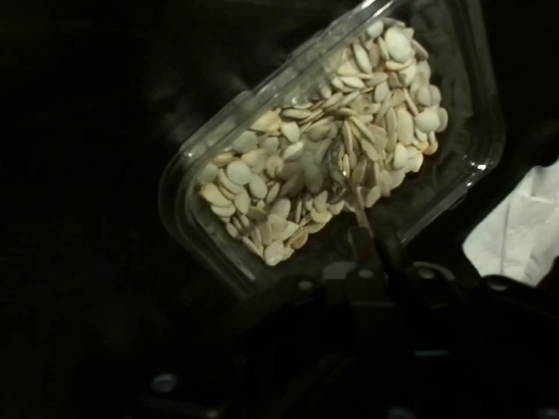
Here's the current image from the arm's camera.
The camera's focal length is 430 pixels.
Q: which one closer to camera, the surface at (x=59, y=27) or the surface at (x=553, y=117)? Answer in JSON.
A: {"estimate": "surface at (x=59, y=27)"}
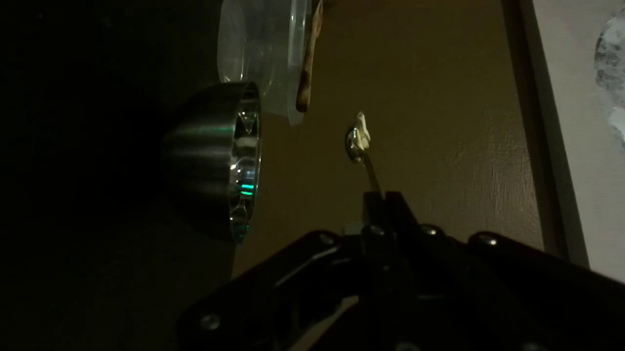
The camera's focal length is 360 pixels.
Q: which one closer to camera, the surface at (x=464, y=116) or the metal bowl at (x=205, y=141)? Answer in JSON.
A: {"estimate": "metal bowl at (x=205, y=141)"}
